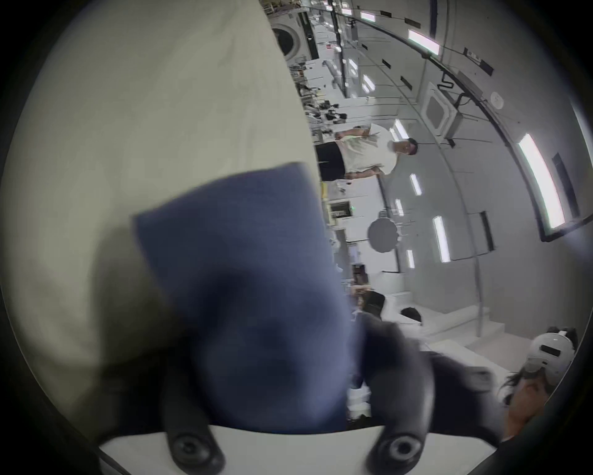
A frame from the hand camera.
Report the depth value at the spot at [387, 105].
5.22 m
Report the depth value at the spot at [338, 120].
4.22 m
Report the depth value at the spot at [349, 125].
6.29 m
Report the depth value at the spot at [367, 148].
1.63 m
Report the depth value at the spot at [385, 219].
3.71 m
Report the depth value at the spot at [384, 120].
5.88 m
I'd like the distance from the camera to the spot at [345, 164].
1.74 m
